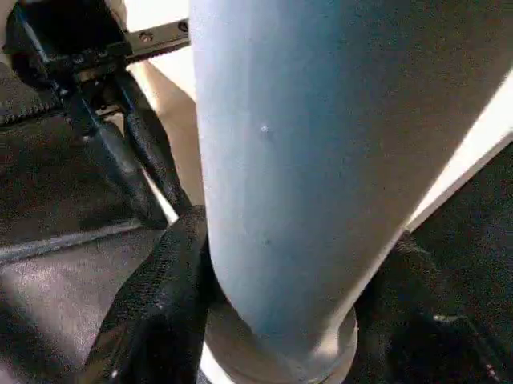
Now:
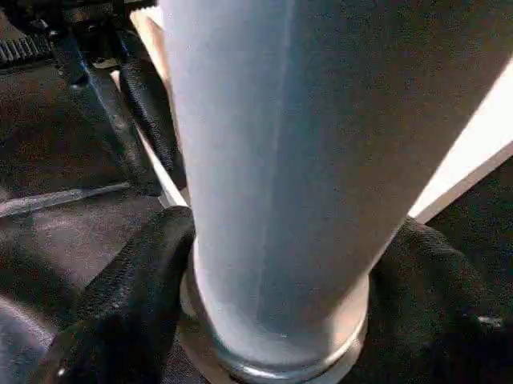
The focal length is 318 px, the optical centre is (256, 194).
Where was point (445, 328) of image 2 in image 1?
on the gripper
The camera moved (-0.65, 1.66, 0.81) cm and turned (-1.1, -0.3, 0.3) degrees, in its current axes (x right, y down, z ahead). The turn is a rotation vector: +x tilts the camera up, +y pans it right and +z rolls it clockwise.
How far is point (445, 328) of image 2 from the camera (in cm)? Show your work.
Same point in image 1: it moves with the camera, so can't triangulate
Depth ≈ 6.4 cm
